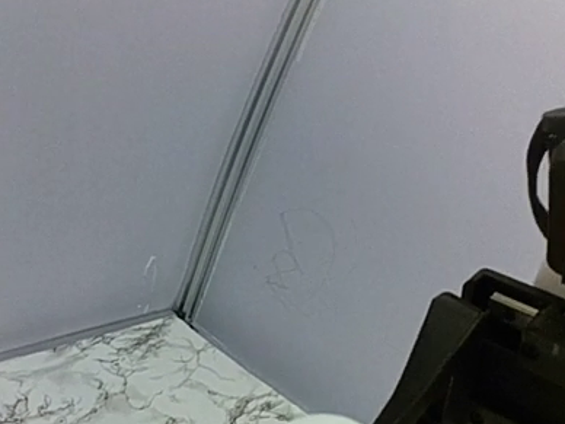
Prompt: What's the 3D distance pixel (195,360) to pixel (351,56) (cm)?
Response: It comes to 49.4 cm.

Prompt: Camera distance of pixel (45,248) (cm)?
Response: It's roughly 55.7 cm from the lens.

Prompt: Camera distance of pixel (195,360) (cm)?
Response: The camera is 68.4 cm from pixel (195,360).

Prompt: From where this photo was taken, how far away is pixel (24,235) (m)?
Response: 0.522 m or so.

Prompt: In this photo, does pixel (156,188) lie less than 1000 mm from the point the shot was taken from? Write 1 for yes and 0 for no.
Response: 1

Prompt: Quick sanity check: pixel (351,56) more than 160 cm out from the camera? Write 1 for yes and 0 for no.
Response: 0

